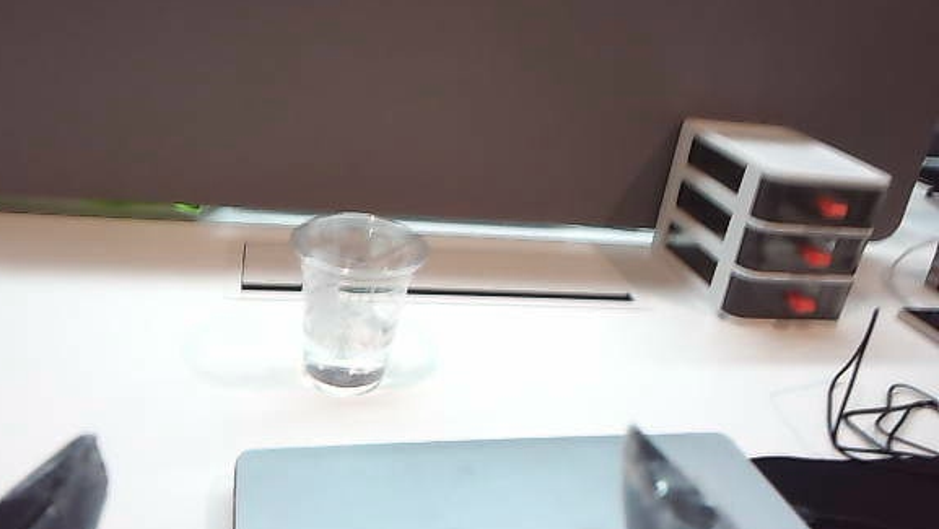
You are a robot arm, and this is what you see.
Relative to where the jaws point in the wrist view, the closed silver laptop @ <502, 495> is 284 mm down.
Measured sideways from the fingers, the position of the closed silver laptop @ <502, 495> is 46 mm right.
Measured along the approach axis, the fingertips are short of the closed silver laptop @ <502, 495> by 209 mm.
